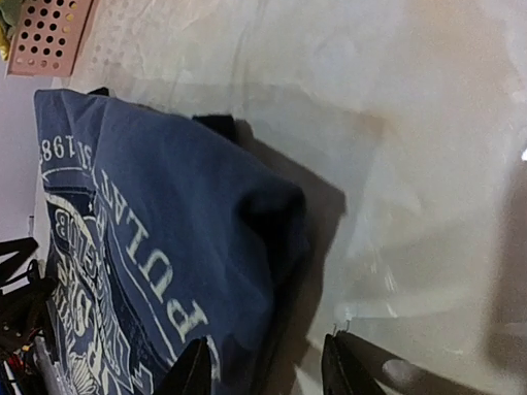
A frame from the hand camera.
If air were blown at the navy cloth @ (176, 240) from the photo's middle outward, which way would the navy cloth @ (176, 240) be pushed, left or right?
left
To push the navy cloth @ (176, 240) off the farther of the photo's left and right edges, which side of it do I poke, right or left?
left
